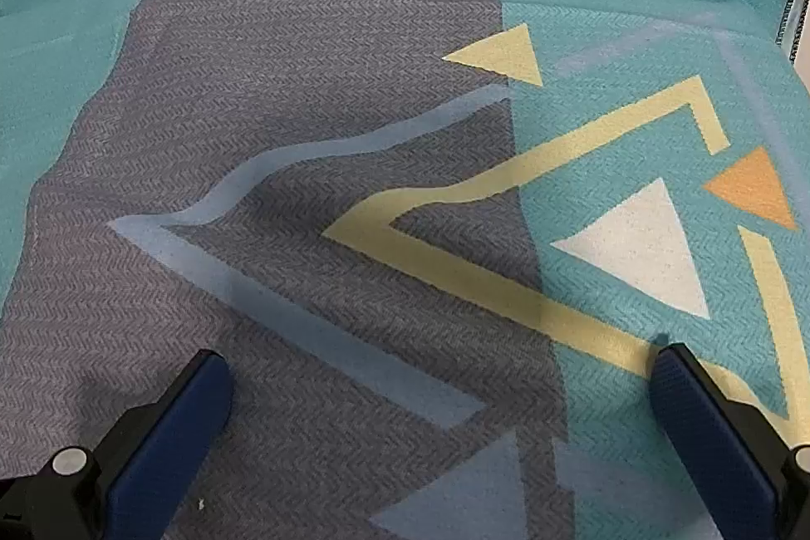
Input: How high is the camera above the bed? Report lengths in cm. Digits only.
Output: 11.3
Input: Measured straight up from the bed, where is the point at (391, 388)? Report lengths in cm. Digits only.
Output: 0.0
